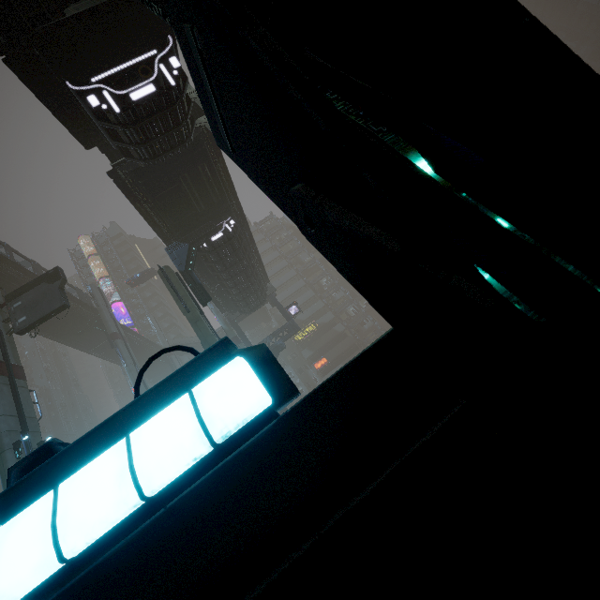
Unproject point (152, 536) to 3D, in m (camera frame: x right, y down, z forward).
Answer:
(-0.51, 0.81, 1.03)

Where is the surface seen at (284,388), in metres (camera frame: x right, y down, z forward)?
(-0.06, 0.36, 1.21)

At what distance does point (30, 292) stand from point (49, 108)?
46.1 ft

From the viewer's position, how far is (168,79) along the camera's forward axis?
10.2m

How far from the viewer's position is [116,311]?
63219 millimetres

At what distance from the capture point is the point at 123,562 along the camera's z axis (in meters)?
1.01

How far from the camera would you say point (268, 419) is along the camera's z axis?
117 cm

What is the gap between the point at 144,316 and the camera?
6347 cm

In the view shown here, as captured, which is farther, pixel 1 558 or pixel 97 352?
pixel 97 352

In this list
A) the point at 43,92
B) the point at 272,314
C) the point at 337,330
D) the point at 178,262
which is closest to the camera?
the point at 43,92

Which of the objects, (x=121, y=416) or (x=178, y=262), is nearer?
(x=121, y=416)

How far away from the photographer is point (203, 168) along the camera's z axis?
17062mm

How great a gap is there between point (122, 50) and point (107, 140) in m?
4.47

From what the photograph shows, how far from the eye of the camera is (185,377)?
4.16 ft

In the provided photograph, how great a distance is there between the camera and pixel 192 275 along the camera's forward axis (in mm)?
18281

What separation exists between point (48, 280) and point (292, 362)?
136ft

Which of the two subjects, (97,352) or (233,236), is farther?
(97,352)

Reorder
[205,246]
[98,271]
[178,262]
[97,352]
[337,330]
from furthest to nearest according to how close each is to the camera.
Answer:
1. [98,271]
2. [337,330]
3. [97,352]
4. [205,246]
5. [178,262]

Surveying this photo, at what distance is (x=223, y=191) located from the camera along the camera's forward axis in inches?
750

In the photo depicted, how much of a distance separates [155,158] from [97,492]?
49.3 feet

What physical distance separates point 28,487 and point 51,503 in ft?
0.45

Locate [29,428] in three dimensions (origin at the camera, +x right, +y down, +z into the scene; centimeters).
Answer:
(-1420, 677, 1575)

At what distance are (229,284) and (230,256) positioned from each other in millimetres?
3475
